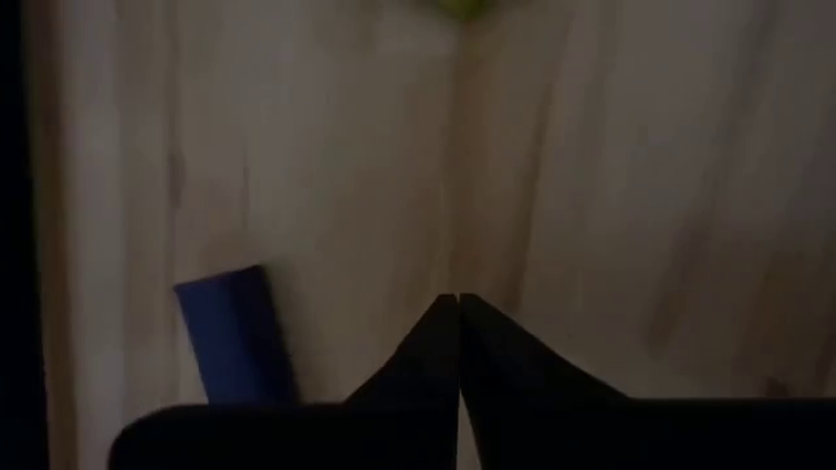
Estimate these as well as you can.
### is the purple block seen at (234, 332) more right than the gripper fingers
No.

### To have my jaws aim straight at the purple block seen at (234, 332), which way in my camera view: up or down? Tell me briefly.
The answer is down.

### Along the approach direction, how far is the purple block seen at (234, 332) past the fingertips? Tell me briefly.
About 0.008 metres, forward only.

